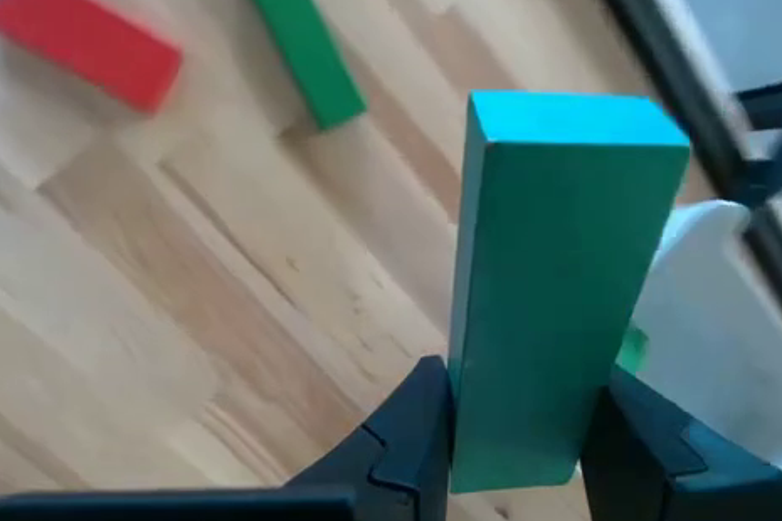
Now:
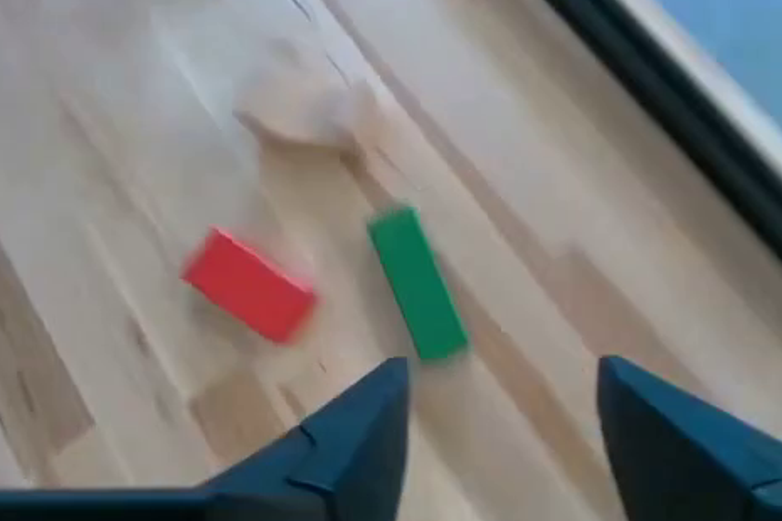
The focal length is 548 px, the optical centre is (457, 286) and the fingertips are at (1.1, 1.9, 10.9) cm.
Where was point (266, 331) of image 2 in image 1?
[123, 95]
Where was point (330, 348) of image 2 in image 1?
[208, 115]
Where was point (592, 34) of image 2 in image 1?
out of view
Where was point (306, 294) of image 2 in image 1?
[174, 50]
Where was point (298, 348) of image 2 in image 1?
[168, 116]
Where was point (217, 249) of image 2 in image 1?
out of view
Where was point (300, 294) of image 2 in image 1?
[166, 51]
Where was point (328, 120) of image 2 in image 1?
out of view
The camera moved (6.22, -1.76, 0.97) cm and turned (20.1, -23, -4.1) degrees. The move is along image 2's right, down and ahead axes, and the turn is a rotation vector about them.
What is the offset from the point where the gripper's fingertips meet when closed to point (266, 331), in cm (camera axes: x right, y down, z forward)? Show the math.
In image 1: (123, 95)
Lens distortion: small
Without the rotation = (123, 95) rotated by (-20.1, 23, 4.1) degrees = (393, 296)
Shift in x = 393 - 266 = 127 px
Pixels from centre = 393 - 457 = -64 px
Depth = (focal length * move right - pixels from centre * move ahead) / shift = (548 * 6.22 - (-64) * 0.97) / 127 = (3408.56 - (-62.08)) / 127 = 3470.64 / 127 = 27.3 cm
Right of the camera = (x - centre x) * depth / focal length = (266 - 457) * 27.3 / 548 = -9.5 cm
Down from the camera = (y - centre y) * depth / focal length = (331 - 286) * 27.3 / 548 = 2.2 cm
Offset = (right, down, depth) - fingertips = (-9.5, 2.2, 27.3) - (1.1, 1.9, 10.9) = (-10.6, 0.3, 16.4) cm
Would the fingertips close on that exact spot? no
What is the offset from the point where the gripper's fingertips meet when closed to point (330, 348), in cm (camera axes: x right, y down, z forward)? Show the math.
In image 1: (208, 115)
Lens distortion: small
Without the rotation = (208, 115) rotated by (-20.1, 23, 4.1) degrees = (455, 313)
Shift in x = 455 - 330 = 125 px
Pixels from centre = 455 - 457 = -2 px
Depth = (focal length * move right - pixels from centre * move ahead) / shift = (548 * 6.22 - (-2) * 0.97) / 125 = (3408.56 - (-1.94)) / 125 = 3410.5 / 125 = 27.3 cm
Right of the camera = (x - centre x) * depth / focal length = (330 - 457) * 27.3 / 548 = -6.3 cm
Down from the camera = (y - centre y) * depth / focal length = (348 - 286) * 27.3 / 548 = 3.1 cm
Offset = (right, down, depth) - fingertips = (-6.3, 3.1, 27.3) - (1.1, 1.9, 10.9) = (-7.4, 1.2, 16.4) cm
Would the fingertips close on that exact spot? no
